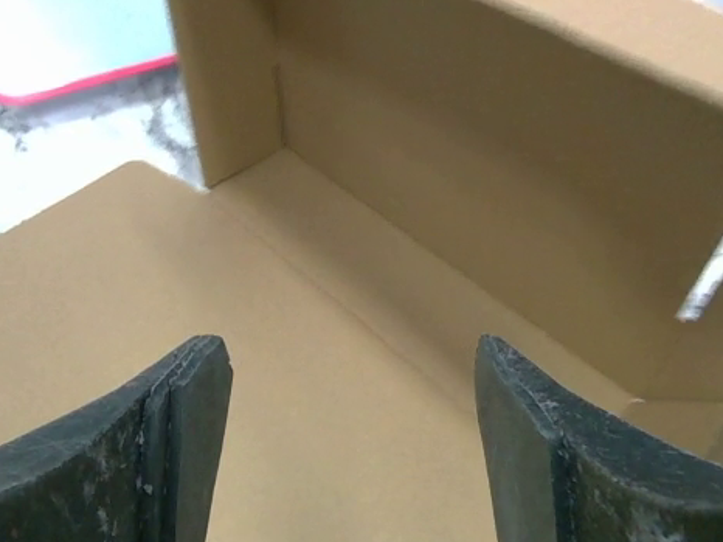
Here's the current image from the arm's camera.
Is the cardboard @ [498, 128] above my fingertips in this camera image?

Yes.

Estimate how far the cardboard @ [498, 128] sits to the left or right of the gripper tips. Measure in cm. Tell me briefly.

5.9 cm to the right, roughly.

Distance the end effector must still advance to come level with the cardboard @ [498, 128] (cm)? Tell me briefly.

14.6 cm or so.

